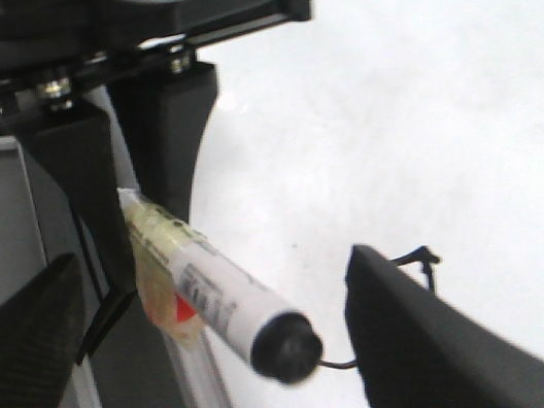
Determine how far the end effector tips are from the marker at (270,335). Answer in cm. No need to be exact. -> Distance is 2 centimeters.
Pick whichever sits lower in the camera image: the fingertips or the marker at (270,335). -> The marker at (270,335) is lower in the camera image.
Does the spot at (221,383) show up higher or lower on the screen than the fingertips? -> In the 2D image, the spot at (221,383) appears lower than the fingertips.
